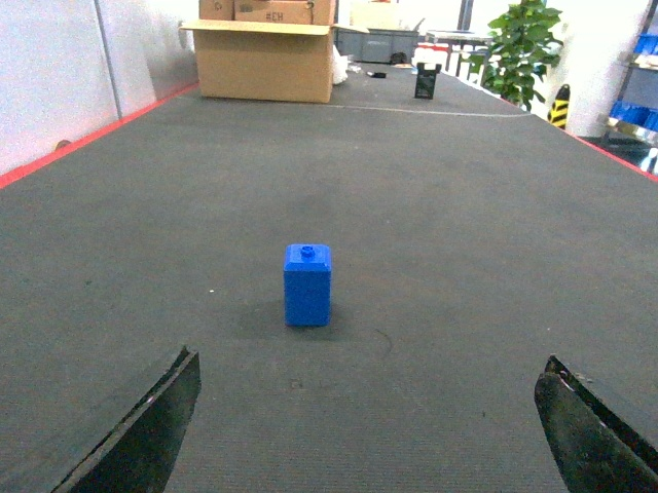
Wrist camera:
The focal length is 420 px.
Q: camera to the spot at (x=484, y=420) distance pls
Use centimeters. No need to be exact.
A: 34 centimeters
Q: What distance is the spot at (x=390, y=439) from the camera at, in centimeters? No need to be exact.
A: 32 centimeters
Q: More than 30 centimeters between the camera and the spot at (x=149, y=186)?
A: Yep
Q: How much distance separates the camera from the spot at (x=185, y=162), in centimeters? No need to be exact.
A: 86 centimeters
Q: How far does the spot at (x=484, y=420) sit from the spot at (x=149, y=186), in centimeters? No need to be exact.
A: 67 centimeters
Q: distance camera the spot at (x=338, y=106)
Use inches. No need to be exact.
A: 57 inches
